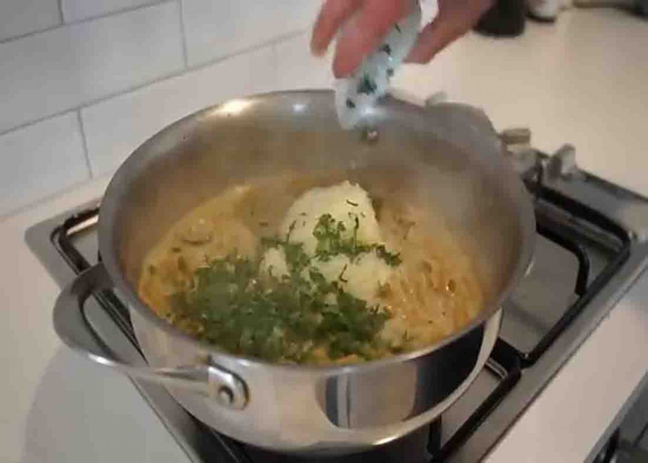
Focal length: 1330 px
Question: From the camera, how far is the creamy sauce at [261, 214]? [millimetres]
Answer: 900 millimetres

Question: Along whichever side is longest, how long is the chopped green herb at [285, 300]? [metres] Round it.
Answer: 0.14 metres

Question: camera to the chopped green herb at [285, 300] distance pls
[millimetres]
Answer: 773 millimetres

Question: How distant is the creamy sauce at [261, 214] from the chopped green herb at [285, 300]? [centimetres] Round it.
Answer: 14 centimetres

